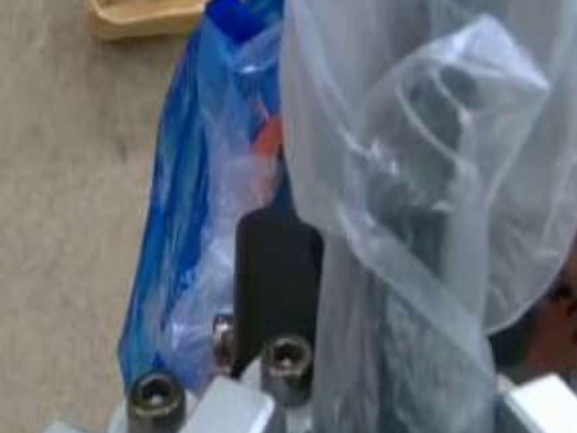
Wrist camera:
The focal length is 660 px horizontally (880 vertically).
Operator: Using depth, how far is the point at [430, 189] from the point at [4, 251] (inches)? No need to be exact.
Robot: About 18 inches
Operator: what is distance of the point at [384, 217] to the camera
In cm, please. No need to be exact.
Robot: About 8 centimetres
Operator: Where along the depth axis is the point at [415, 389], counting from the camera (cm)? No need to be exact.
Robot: About 8 centimetres
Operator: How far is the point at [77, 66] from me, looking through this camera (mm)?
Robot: About 527 millimetres
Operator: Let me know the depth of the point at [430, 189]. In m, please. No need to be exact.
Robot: About 0.08 metres
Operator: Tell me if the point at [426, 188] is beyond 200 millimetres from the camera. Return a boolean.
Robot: False
